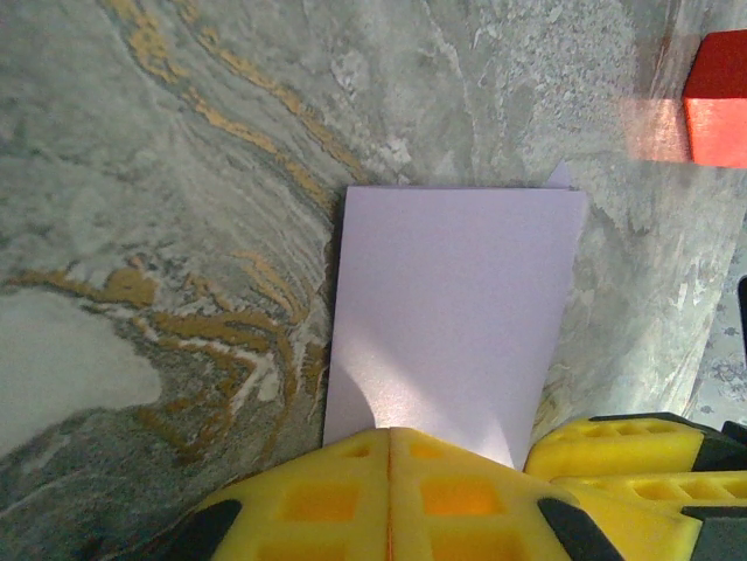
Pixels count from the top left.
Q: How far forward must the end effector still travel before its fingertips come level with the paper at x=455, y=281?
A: 20 millimeters.
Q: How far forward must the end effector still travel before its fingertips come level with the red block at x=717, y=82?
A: 131 millimeters.
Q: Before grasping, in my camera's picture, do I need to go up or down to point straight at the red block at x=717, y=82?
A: Up.
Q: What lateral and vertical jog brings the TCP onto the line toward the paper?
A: 15 millimeters right, 29 millimeters up.
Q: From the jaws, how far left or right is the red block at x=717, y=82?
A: 133 millimeters right.
